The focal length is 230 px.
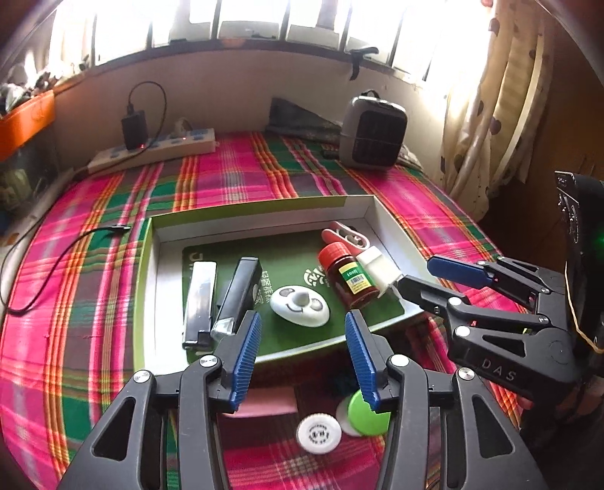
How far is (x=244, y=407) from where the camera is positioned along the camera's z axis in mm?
109

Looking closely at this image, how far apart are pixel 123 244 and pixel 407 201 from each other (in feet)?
1.316

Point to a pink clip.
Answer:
(347,236)

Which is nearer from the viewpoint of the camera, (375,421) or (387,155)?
(375,421)

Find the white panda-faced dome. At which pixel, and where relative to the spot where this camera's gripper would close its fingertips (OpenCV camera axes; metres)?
(300, 305), offset (-0.001, -0.001, 0.030)

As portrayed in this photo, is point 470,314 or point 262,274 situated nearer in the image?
point 470,314

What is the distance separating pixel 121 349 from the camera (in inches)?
5.15

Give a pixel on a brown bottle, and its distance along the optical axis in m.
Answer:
(347,275), 0.178 m

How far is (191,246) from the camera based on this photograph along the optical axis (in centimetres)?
21.0

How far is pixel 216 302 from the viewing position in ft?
0.573

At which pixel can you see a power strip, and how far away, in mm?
(155, 150), 312 mm

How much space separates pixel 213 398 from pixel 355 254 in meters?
0.181

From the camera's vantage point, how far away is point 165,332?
0.149 meters

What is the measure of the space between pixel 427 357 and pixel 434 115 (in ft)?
2.283

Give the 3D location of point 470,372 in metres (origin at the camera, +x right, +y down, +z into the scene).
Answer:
(0.063, 0.044, 0.062)

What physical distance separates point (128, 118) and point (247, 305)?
0.388 metres

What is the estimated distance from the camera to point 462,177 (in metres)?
0.467

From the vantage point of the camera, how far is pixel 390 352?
0.273 feet

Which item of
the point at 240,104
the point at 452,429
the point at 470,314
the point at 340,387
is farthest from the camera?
the point at 240,104

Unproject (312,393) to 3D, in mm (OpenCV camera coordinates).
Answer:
(8, 95, 141)

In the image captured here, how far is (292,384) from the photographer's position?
14.4cm

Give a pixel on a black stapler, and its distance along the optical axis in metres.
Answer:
(239, 294), 0.154 metres

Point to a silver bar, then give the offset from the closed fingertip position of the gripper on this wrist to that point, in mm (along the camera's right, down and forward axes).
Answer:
(199,297), offset (-77, -3, 34)
